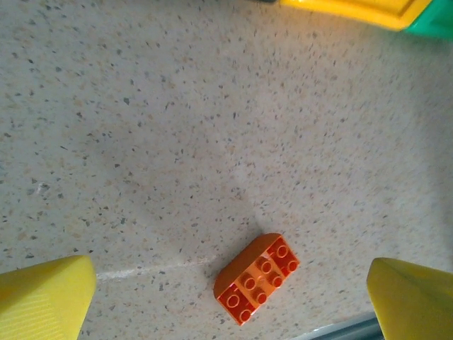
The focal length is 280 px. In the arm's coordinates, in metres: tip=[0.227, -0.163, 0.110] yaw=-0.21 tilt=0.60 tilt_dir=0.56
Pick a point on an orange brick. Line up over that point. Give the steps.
Orange brick: at (257, 287)
Spot straight below the gripper: (165, 211)
Gap right in the image ~ 0.060 m
Gap up in the image ~ -0.057 m
Image right, in the arm's axes = (cos(yaw), sin(yaw)) = (cos(-0.21), sin(-0.21)) = (0.978, -0.208)
Image up, in the arm's axes = (-sin(yaw), cos(yaw)) = (0.208, 0.978)
Move = gap right * image right + gap up * image up = 0.060 * (0.978, -0.208) + (-0.057) * (0.208, 0.978) = (0.047, -0.068) m
New position = tip + move = (0.227, -0.163) + (0.047, -0.068) = (0.274, -0.231) m
Length of the move = sqrt(0.047**2 + (-0.068)**2) = 0.083 m
Lined up before the move (within 0.02 m)? 0.083 >= 0.02, so no
